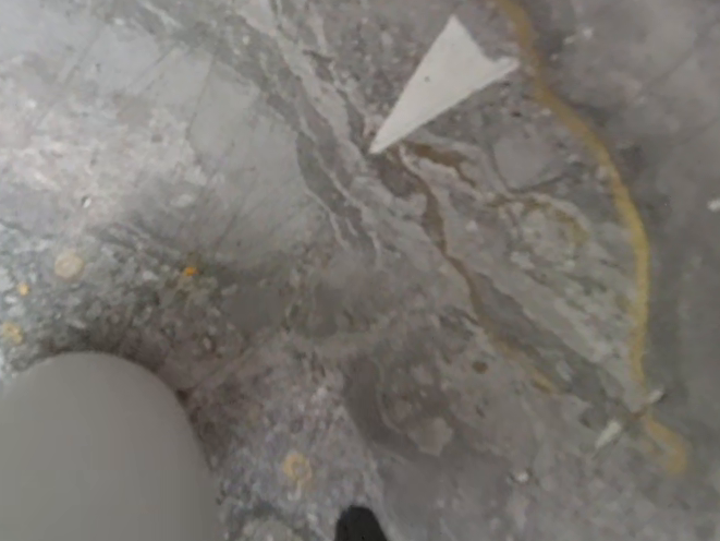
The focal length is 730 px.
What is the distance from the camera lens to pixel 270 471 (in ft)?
0.385

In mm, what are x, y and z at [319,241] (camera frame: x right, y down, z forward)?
(-6, -4, 101)

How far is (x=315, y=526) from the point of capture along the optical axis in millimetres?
122

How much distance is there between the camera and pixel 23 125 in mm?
93

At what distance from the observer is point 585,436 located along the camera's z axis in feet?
0.375

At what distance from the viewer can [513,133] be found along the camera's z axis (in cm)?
9.5

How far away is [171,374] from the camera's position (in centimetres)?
11.0

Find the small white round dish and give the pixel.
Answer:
(47, 514)

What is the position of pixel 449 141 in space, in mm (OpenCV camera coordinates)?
(11, -16, 95)

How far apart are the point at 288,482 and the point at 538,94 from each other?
0.066m

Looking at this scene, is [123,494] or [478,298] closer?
[123,494]

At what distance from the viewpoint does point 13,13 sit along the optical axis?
8.7 cm

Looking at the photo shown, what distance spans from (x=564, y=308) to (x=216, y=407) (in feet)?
0.169

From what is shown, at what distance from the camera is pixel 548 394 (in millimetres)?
111

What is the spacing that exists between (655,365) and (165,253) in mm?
68

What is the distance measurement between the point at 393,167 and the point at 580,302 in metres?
0.031

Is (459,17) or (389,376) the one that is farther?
(389,376)
